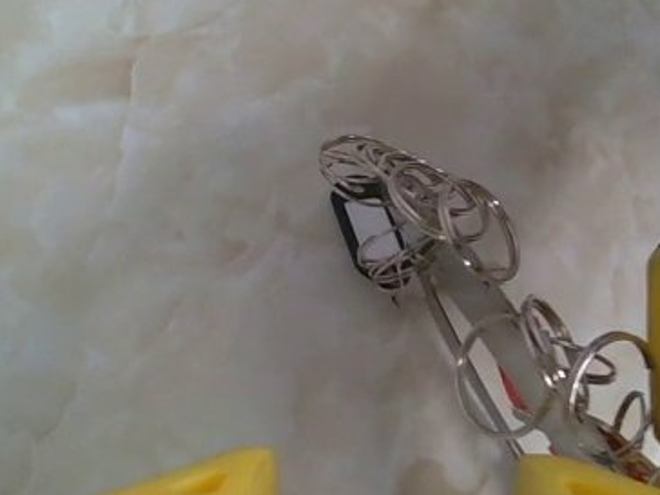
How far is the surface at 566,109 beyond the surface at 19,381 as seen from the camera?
7.8 cm
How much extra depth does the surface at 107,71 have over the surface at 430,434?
4.5 cm
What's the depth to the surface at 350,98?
28.6 cm
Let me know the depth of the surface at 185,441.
22.0 cm
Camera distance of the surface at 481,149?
28.4 cm
